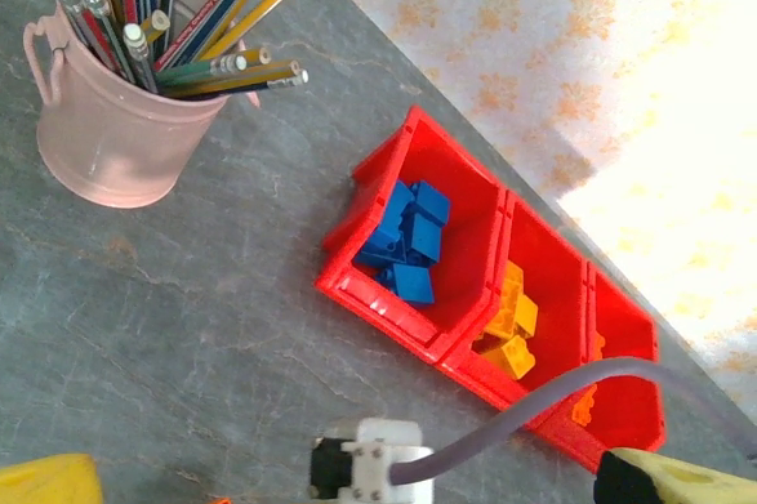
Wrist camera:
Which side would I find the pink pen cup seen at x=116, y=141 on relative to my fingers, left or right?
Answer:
Left.
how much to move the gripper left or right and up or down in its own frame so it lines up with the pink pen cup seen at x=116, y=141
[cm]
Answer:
Left by 12.5 cm, up by 2.5 cm.
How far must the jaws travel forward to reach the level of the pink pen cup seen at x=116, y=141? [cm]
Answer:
21.2 cm.
